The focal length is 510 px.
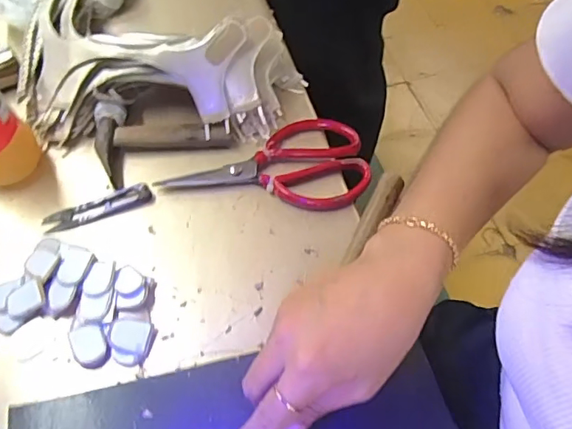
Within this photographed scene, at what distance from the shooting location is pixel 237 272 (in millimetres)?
432

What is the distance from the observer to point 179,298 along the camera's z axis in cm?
41.7

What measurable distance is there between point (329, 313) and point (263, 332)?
127 millimetres

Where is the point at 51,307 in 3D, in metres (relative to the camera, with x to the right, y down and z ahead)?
(-0.190, 0.075, 0.400)

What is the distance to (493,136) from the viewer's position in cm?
36.6

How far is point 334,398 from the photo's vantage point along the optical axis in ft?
0.949

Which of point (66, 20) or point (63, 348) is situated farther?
point (66, 20)

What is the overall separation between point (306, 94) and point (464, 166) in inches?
9.00

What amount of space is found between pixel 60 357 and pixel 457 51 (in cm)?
153.9

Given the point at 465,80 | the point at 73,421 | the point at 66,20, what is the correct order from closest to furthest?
1. the point at 73,421
2. the point at 66,20
3. the point at 465,80

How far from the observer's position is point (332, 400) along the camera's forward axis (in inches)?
11.40

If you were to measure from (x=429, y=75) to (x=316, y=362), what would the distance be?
143.6 cm

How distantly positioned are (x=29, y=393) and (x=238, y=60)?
1.103 feet

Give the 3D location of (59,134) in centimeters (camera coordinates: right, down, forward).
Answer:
(-22.3, -7.9, 48.8)

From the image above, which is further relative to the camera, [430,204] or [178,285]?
[178,285]

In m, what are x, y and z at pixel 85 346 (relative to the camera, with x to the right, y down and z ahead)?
(-0.157, 0.103, 0.386)

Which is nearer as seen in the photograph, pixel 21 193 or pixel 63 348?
pixel 63 348

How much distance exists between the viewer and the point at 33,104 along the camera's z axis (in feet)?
1.619

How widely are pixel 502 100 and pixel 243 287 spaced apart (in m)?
0.244

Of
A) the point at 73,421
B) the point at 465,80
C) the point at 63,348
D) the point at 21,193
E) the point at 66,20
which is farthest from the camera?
the point at 465,80

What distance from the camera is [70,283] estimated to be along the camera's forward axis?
406 mm

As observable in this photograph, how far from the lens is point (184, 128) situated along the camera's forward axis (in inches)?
19.42

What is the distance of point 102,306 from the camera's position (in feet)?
1.307
